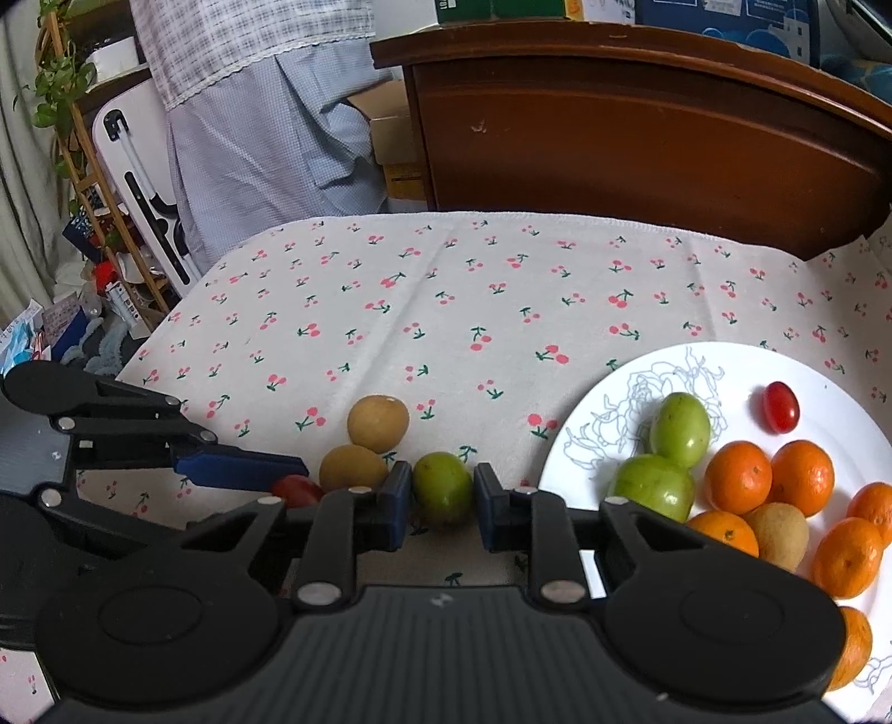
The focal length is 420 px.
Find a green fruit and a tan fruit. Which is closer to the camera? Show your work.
Green fruit: pixel (444, 483), depth ≈ 13.2 cm
Tan fruit: pixel (778, 535), depth ≈ 10.2 cm
Comparison: 10.2 < 13.2
Closer: tan fruit
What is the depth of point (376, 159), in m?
0.553
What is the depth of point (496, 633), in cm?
4.8
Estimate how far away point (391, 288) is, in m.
0.276
